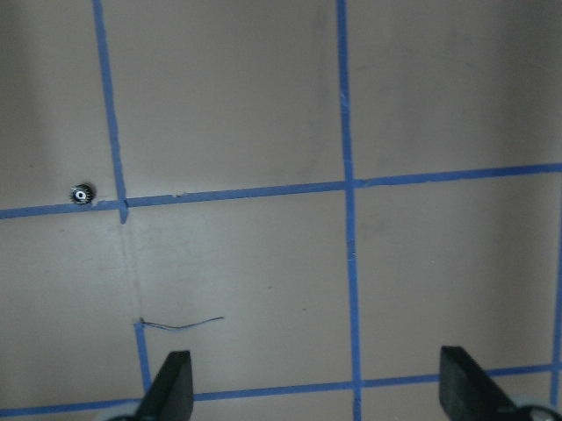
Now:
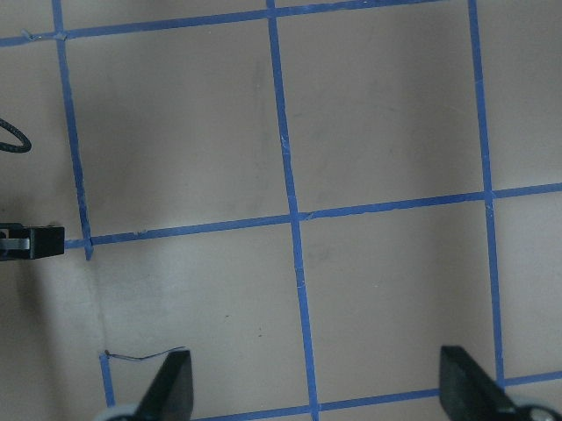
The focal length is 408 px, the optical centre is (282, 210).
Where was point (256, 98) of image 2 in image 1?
[314, 47]
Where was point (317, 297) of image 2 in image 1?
[368, 272]
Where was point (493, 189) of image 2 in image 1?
out of view
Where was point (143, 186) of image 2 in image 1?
[184, 144]
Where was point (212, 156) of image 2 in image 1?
[262, 113]
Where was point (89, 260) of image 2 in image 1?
[124, 223]
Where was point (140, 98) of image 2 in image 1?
[181, 43]
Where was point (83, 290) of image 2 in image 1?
[118, 255]
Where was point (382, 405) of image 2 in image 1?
[429, 385]
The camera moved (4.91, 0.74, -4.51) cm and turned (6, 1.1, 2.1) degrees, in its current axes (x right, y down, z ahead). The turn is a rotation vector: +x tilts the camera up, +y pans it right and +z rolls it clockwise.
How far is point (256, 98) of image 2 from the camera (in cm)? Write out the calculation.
In image 1: (314, 47)
Lens distortion: small
With the camera's turn undone = (314, 47) rotated by (-6, -1.1, -2.1) degrees = (300, 94)
Parallax in x = 300 - 256 = 44 px
Pixels from centre = 300 - 282 = 18 px
Depth = (focal length * move right - pixels from centre * move ahead) / parallax = (408 * 4.91 - 18 * (-4.51)) / 44 = (2003.28 - (-81.18)) / 44 = 2084.46 / 44 = 47.4 cm
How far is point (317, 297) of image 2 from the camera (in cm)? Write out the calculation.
In image 1: (368, 272)
Lens distortion: small
With the camera's turn undone = (368, 272) rotated by (-6, -1.1, -2.1) degrees = (365, 313)
Parallax in x = 365 - 317 = 48 px
Pixels from centre = 365 - 282 = 83 px
Depth = (focal length * move right - pixels from centre * move ahead) / parallax = (408 * 4.91 - 83 * (-4.51)) / 48 = (2003.28 - (-374.33)) / 48 = 2377.61 / 48 = 49.5 cm
